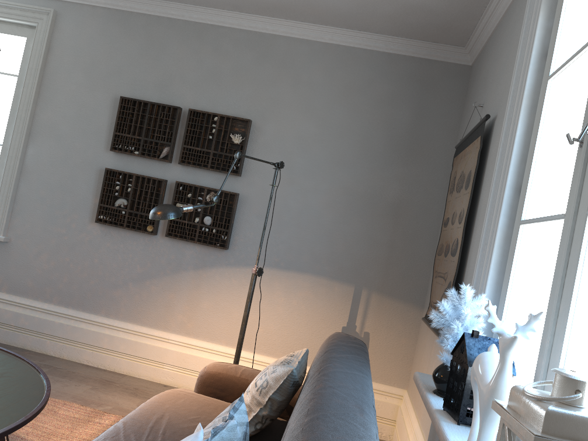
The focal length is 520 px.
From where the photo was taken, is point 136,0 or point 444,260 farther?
point 136,0

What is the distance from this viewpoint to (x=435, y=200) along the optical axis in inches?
142

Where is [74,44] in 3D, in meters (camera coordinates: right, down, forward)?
(-1.69, -1.36, 3.98)

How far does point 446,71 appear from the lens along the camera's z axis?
3638 mm

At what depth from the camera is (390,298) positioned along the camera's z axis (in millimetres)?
3604

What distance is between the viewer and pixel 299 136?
3738 millimetres

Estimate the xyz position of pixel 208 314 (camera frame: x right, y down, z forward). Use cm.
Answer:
(-62, 68, 375)

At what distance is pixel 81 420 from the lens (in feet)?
9.18

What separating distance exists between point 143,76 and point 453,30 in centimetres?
225

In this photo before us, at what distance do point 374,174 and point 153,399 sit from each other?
2144 mm

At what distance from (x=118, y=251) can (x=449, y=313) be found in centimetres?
271

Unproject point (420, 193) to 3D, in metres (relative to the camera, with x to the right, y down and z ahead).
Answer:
(0.89, -0.19, 3.62)

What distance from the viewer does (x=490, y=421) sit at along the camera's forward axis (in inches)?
47.4

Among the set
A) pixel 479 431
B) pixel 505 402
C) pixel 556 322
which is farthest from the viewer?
pixel 556 322

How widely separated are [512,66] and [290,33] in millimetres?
1846

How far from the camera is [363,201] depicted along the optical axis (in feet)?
12.0

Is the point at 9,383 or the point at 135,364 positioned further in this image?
the point at 135,364

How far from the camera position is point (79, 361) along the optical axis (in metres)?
3.81

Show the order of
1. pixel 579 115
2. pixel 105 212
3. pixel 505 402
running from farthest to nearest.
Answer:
pixel 105 212 → pixel 579 115 → pixel 505 402

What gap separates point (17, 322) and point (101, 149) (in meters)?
1.44

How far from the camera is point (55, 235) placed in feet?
12.9

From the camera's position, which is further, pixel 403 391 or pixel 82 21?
pixel 82 21

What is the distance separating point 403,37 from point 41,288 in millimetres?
3228
